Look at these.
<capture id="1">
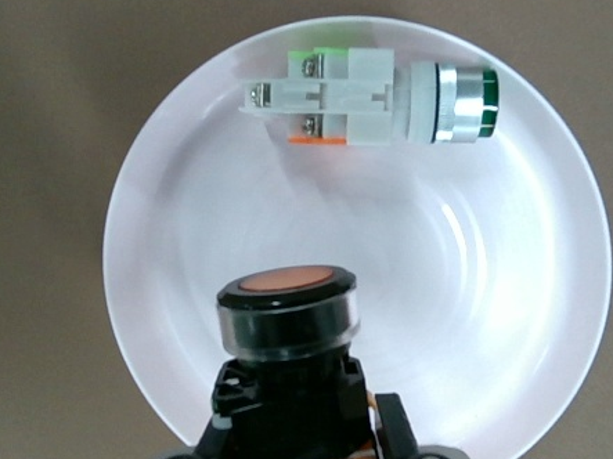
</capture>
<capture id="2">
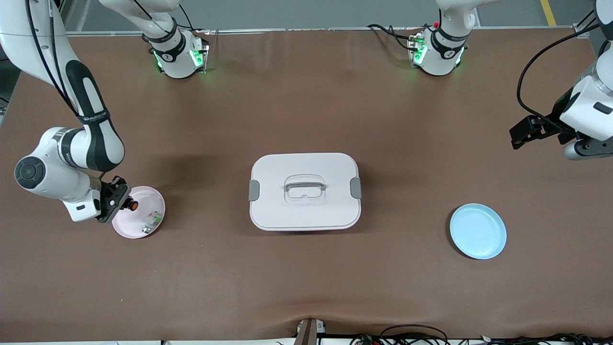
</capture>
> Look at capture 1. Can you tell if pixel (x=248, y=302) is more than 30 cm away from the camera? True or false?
False.
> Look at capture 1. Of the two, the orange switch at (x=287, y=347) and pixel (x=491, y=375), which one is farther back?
Pixel (x=491, y=375).
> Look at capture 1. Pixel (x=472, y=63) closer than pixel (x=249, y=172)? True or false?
True.
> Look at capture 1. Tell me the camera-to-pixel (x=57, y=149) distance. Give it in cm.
Around 21.9 cm.
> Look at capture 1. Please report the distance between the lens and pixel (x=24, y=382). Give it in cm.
Around 23.9 cm.
